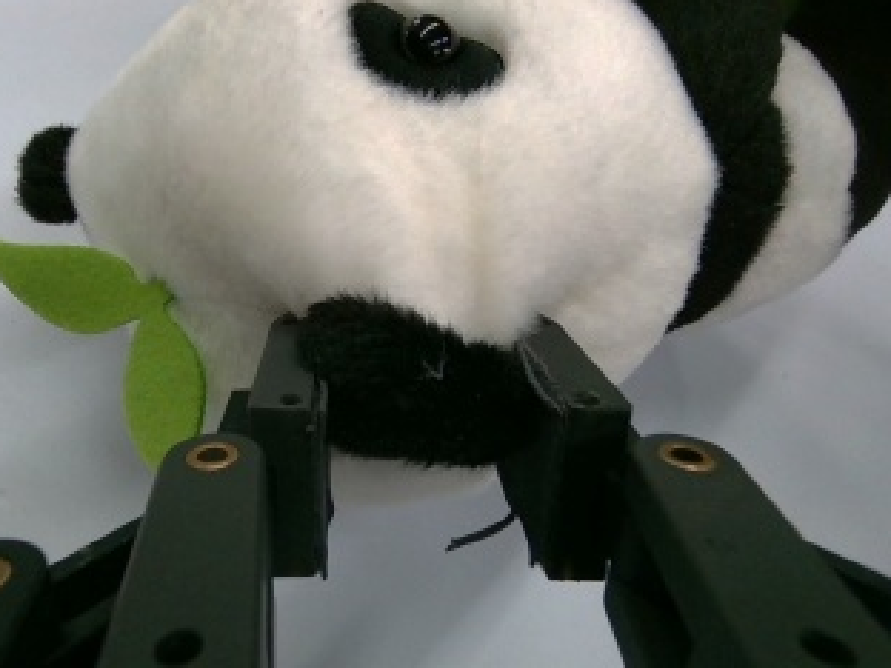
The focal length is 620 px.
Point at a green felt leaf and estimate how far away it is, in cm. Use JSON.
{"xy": [72, 281], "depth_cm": 13.1}
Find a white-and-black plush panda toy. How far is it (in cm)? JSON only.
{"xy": [421, 164], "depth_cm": 10.5}
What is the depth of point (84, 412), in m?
0.157
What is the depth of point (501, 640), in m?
0.153
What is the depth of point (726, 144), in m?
0.115
